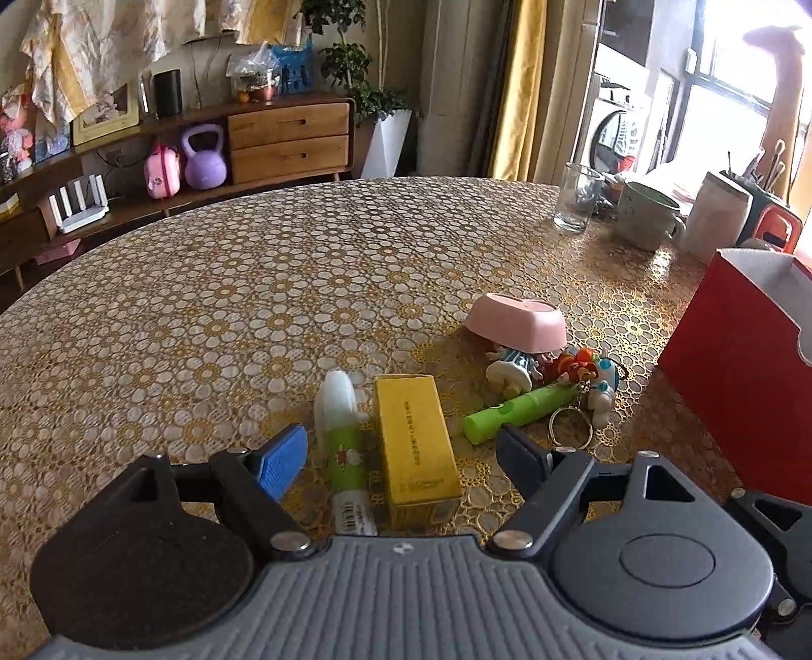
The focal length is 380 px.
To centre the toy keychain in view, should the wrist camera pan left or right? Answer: right
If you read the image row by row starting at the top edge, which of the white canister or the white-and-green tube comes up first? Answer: the white canister
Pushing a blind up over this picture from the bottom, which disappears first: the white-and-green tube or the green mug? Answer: the white-and-green tube
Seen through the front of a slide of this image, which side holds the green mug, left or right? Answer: right
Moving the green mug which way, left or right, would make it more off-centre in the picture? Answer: right
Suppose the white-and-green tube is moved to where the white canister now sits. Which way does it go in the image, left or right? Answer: right
